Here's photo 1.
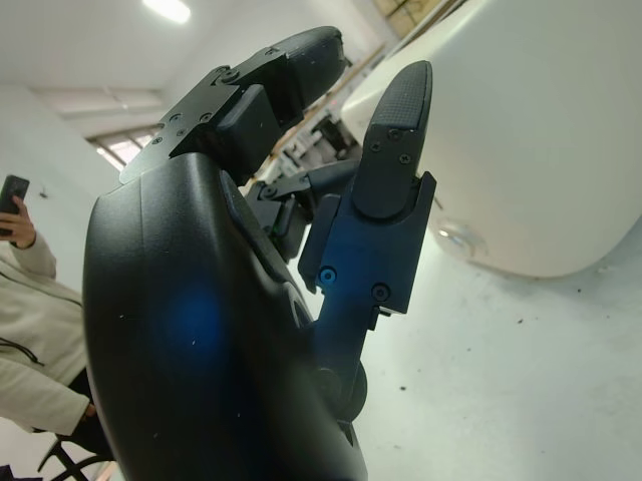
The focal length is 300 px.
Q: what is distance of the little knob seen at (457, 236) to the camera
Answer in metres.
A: 0.204
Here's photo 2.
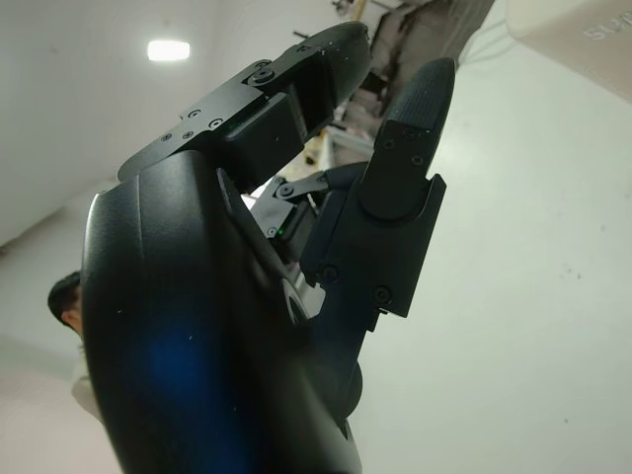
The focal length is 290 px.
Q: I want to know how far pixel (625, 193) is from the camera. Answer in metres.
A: 0.210
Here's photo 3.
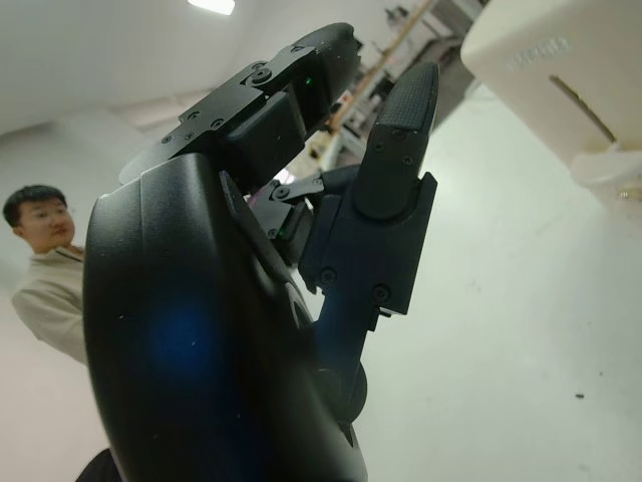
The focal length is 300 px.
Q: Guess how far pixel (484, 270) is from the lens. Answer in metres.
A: 0.278
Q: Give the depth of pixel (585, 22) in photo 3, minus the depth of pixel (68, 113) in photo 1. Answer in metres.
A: -3.034
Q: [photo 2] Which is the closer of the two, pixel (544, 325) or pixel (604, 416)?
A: pixel (604, 416)
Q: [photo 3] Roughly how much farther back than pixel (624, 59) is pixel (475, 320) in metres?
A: 0.149
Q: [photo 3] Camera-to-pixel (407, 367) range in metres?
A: 0.286
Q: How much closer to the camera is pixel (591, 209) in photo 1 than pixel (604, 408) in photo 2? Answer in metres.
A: 0.026
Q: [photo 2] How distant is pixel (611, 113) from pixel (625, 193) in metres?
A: 0.078
